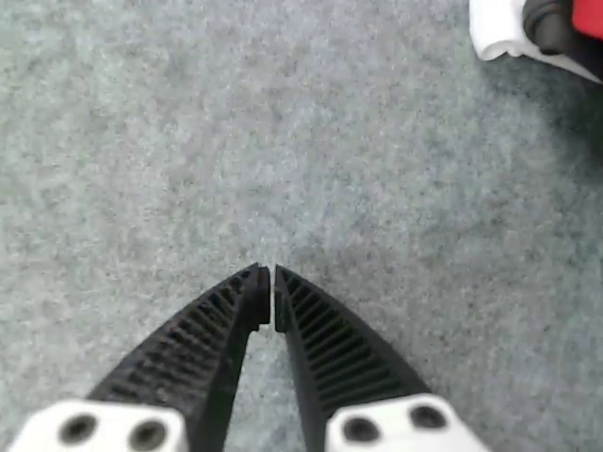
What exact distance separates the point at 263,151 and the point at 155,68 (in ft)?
0.151

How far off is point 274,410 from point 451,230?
0.077 m

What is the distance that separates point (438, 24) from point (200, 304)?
112mm

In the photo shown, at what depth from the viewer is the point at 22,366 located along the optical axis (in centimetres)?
14.0

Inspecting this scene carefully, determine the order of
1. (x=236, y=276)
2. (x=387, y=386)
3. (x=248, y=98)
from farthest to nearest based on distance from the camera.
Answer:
1. (x=248, y=98)
2. (x=236, y=276)
3. (x=387, y=386)

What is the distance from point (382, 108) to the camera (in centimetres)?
13.6

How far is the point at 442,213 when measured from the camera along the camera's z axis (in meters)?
0.132

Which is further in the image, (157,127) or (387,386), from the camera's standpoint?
(157,127)

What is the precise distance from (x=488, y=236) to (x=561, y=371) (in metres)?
0.044

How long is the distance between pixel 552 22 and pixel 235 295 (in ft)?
0.343

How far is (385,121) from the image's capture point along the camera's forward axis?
13.5 centimetres

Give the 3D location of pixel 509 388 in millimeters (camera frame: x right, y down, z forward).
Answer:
(62, 49, 125)

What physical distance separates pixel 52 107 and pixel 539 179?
6.24 inches

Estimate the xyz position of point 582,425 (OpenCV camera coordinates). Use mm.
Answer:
(83, 59, 123)

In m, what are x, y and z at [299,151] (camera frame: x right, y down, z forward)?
(0.001, -0.022, 0.137)

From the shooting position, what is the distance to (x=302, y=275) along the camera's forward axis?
13.4 cm

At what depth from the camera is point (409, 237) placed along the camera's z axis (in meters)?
0.132

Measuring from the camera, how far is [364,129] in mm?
136

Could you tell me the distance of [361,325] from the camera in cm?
10.2

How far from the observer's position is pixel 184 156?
141 millimetres

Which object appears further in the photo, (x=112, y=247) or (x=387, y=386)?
(x=112, y=247)

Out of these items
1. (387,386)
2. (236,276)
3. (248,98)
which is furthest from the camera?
(248,98)
